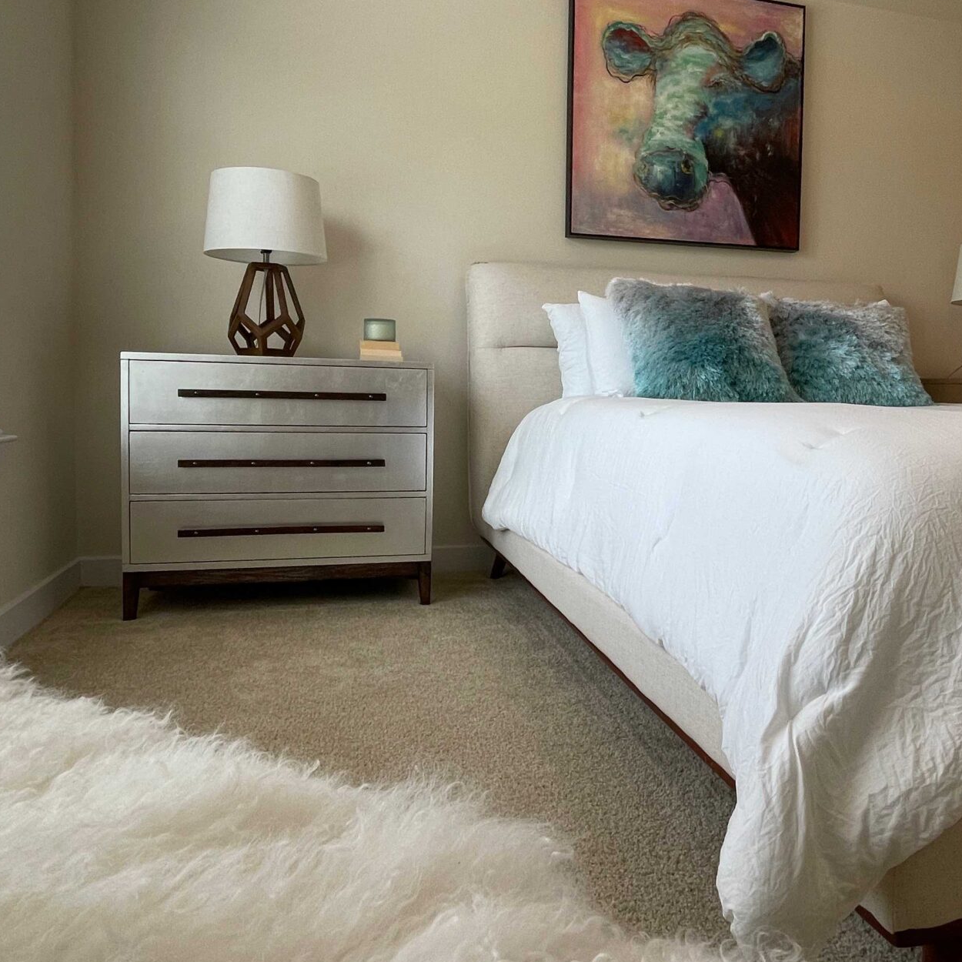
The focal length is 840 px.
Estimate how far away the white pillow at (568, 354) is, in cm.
293.2
